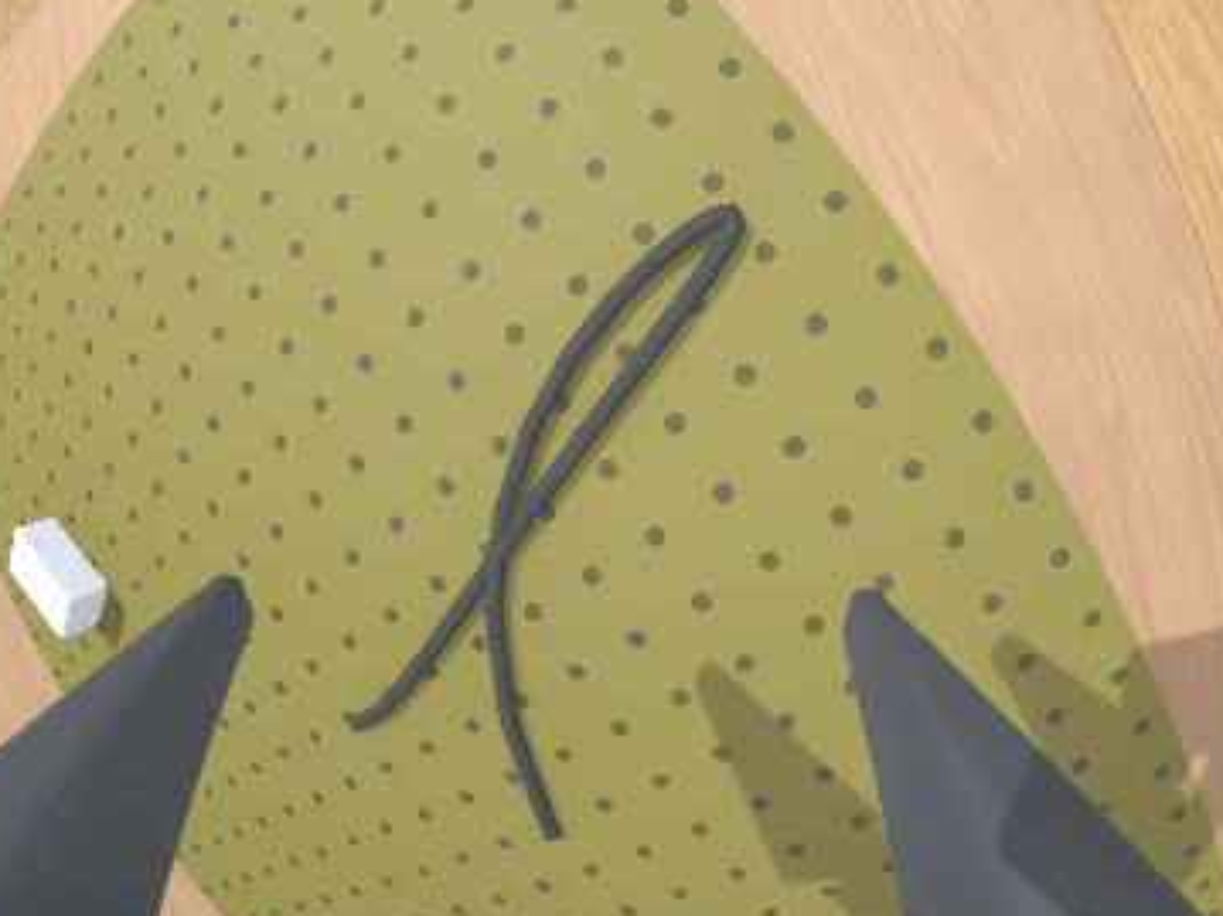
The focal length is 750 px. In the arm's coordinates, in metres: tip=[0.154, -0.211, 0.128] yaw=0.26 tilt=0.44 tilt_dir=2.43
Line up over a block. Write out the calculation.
Block: pixel (56, 577)
Spot straight below the gripper: (665, 471)
Gap right in the picture ≈ -0.257 m
Gap up in the picture ≈ -0.064 m
Picture right, in the arm's axes = (cos(yaw), sin(yaw)) = (cos(0.26), sin(0.26)) = (0.966, 0.257)
Picture up, in the arm's axes = (-sin(yaw), cos(yaw)) = (-0.257, 0.966)
Move = gap right × picture right + gap up × picture up = -0.257 × (0.966, 0.257) + (-0.064) × (-0.257, 0.966) = (-0.232, -0.128) m
Goal = tip + move = (0.154, -0.211) + (-0.232, -0.128) = (-0.078, -0.339) m
Length of the move = √((-0.232)² + (-0.128)²) = 0.265 m
Lined up before the move (within 0.02 m)? 0.265 ≥ 0.02, so no
